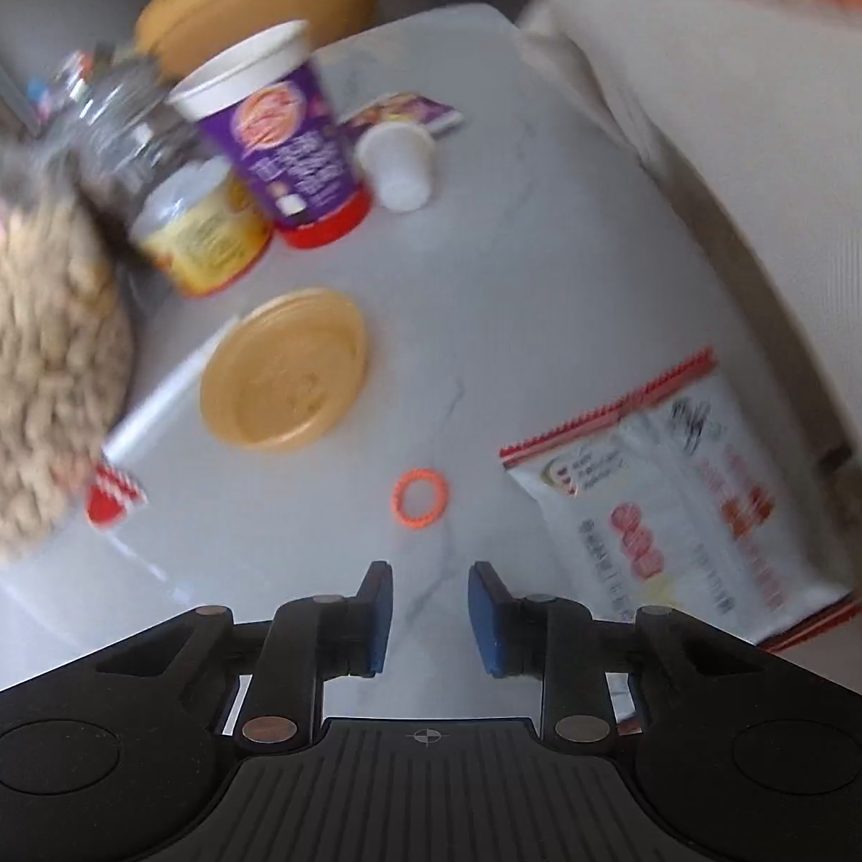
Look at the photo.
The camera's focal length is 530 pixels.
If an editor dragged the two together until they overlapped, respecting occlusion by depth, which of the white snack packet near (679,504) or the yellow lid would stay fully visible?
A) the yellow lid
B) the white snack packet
B
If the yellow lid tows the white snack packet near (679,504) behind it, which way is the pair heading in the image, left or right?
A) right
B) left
B
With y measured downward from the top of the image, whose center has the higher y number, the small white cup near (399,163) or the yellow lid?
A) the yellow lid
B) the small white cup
A
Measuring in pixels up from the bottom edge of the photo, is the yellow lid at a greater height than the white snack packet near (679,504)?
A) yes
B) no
A
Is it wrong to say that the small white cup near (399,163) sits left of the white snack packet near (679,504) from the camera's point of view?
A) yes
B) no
B
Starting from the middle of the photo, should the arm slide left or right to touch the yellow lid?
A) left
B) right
A
